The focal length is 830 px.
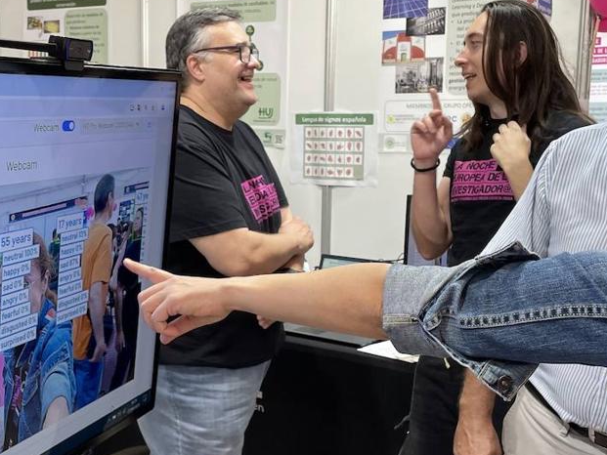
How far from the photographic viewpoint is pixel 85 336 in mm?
1079

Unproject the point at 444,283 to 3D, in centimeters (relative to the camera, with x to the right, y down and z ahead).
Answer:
(14, 6, 85)

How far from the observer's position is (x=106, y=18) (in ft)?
12.7

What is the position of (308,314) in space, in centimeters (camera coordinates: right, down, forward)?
(1, 10, 96)

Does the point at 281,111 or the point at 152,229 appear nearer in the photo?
the point at 152,229

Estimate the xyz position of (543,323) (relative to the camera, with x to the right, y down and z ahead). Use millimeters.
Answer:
(231, 92, 790)

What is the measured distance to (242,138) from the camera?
6.89ft

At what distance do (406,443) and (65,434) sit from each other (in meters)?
1.28

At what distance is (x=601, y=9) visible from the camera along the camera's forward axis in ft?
9.61

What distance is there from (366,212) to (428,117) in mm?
989

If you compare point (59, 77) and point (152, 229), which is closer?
point (59, 77)

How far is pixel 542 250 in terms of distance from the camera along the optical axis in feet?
5.24

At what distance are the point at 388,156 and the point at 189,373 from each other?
1.55 meters

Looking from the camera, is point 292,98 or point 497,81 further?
point 292,98

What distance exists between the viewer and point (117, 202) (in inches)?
43.6

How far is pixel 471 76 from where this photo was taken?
84.6 inches

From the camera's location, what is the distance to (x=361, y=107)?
3.24m

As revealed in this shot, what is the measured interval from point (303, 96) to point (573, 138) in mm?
1880

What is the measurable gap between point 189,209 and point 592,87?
434 centimetres

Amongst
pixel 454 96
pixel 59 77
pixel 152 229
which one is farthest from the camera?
pixel 454 96

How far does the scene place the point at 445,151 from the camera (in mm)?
3144

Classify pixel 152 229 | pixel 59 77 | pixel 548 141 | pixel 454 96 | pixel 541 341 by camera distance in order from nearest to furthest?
pixel 541 341 → pixel 59 77 → pixel 152 229 → pixel 548 141 → pixel 454 96

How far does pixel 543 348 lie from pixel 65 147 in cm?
58
